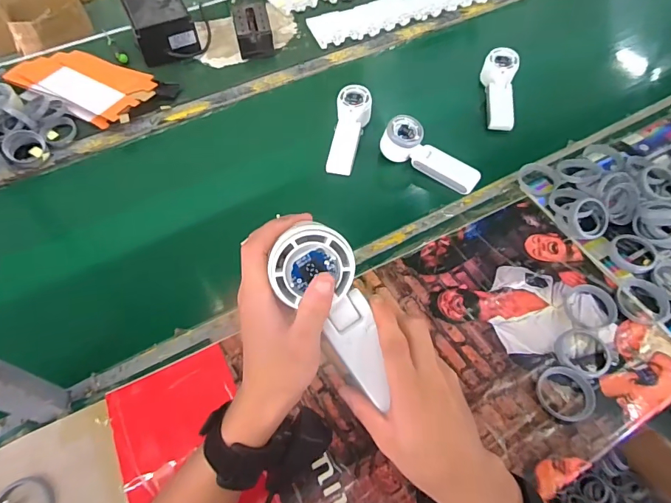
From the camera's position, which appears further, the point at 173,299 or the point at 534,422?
the point at 173,299

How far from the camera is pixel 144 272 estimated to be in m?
0.808

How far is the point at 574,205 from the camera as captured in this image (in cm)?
58.6

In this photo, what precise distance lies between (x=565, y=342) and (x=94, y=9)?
266.2 cm

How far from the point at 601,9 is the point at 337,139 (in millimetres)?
1481

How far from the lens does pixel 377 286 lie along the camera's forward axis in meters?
0.560

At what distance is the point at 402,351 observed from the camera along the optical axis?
29.3 centimetres

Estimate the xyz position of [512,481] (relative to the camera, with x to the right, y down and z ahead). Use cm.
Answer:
(13.1, 17.1, 31.3)

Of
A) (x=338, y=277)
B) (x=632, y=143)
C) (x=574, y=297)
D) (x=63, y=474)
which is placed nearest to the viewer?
(x=338, y=277)

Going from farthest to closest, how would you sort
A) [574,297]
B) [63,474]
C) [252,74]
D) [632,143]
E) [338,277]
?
[252,74] > [632,143] > [574,297] > [63,474] > [338,277]

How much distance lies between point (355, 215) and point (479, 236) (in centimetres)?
21.6

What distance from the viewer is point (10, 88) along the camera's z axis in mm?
728

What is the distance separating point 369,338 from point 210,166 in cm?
56.0

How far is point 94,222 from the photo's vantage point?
29.74 inches

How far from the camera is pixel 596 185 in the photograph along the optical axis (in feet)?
1.991

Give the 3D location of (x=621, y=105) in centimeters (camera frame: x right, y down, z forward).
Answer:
(110.8, -56.8, 164.8)

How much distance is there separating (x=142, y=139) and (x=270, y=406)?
0.624m

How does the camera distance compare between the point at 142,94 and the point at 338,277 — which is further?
the point at 142,94

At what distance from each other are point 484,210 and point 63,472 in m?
0.616

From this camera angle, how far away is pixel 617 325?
0.531 meters

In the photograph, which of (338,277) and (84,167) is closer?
(338,277)

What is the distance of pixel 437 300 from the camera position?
0.549m

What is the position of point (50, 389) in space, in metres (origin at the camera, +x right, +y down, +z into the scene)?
(-0.318, 0.154, 0.457)
